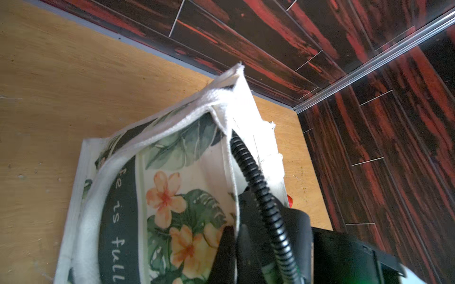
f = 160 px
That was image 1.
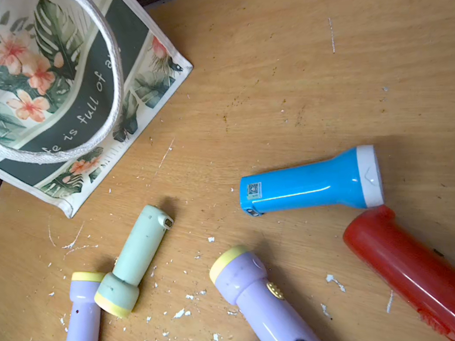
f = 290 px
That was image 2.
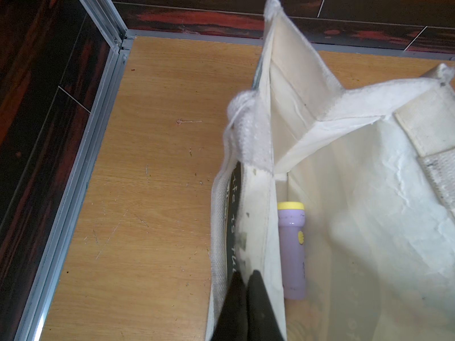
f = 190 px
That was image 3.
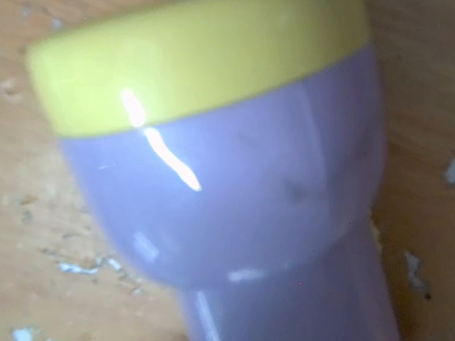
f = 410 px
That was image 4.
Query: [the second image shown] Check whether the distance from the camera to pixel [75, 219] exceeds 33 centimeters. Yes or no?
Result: yes
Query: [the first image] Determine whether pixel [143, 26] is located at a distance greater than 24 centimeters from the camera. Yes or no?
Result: yes
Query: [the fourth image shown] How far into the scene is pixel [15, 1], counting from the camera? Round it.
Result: I'd estimate 9 centimeters.
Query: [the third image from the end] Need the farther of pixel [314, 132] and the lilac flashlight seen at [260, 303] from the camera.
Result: Looks like pixel [314, 132].
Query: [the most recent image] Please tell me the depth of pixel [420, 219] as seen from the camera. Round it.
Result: Its depth is about 9 centimeters.
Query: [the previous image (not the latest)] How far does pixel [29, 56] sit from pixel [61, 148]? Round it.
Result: Close to 15 centimeters.
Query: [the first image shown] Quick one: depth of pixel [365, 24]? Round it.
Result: I'd estimate 49 centimeters.
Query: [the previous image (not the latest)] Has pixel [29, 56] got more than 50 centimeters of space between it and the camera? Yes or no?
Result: no
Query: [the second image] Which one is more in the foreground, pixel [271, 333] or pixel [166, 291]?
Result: The nearer one is pixel [271, 333].
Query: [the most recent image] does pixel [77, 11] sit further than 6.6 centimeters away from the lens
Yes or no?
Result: yes
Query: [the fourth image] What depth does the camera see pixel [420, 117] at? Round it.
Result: Looks like 8 centimeters.
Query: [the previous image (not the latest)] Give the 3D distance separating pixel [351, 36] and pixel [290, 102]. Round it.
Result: Around 46 centimeters, point to point.
